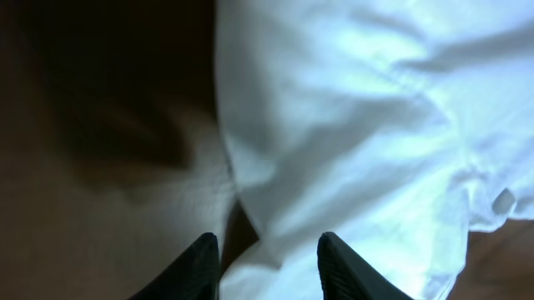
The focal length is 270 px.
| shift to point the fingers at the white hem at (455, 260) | Right by 13.8 cm / down by 8.8 cm |
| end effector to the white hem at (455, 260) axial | 7.2 cm |
